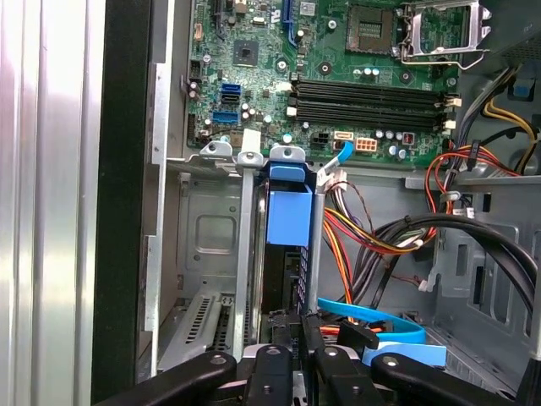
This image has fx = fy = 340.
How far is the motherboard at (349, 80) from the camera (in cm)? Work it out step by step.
Physical size ≈ 24.4 cm
Opposite edges: (189, 71), (455, 86)
Size in the image = √((455 − 189)² + (86 − 71)²) = 266 px
Depth = focal length × physical size ÷ size in the image = 340 × 24.4 ÷ 266 = 31.2 cm
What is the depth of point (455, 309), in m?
0.293
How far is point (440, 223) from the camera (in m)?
0.256
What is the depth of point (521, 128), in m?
0.320
